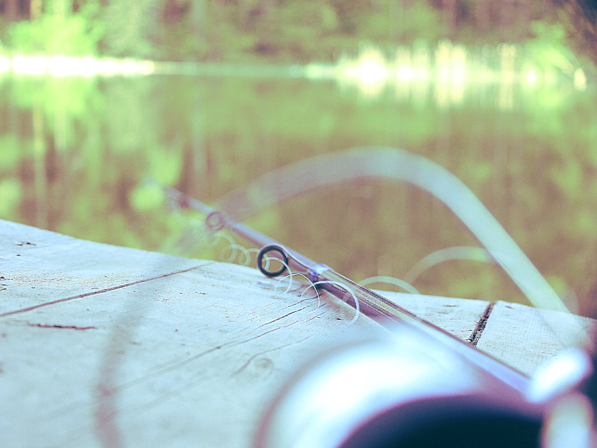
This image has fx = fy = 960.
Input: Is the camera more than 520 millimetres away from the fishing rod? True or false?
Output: false
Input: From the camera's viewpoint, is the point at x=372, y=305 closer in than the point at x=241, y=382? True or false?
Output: false
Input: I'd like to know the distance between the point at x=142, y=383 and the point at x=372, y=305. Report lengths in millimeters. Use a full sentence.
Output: The direct distance between the point at x=142, y=383 and the point at x=372, y=305 works out to 80 millimetres.
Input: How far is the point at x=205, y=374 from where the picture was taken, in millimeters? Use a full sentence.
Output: The point at x=205, y=374 sits 261 millimetres from the camera.
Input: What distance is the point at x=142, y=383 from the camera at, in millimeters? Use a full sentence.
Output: The range from the camera to the point at x=142, y=383 is 254 millimetres.
